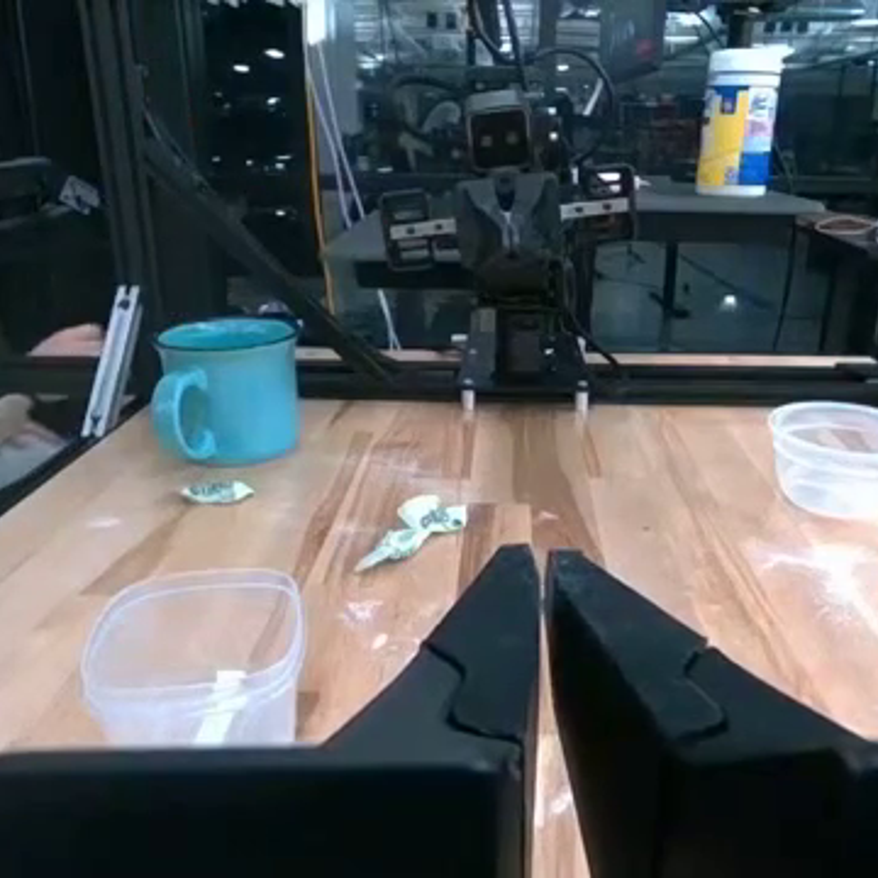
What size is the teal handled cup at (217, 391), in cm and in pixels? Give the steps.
Actual span ≈ 11.0 cm
Opposite edges: (154, 391), (296, 391)
Span in the image = 296 − 154 = 142 px
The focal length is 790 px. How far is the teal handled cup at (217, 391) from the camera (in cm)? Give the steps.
Distance from the camera = focal length × actual span ÷ span in the image = 790 × 11.0 ÷ 142 = 61.2 cm
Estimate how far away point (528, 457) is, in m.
0.639
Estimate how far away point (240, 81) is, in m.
2.893
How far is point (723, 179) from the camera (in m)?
1.238
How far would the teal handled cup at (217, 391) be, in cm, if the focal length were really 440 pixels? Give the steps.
Distance from the camera = focal length × actual span ÷ span in the image = 440 × 11.0 ÷ 142 = 34.1 cm
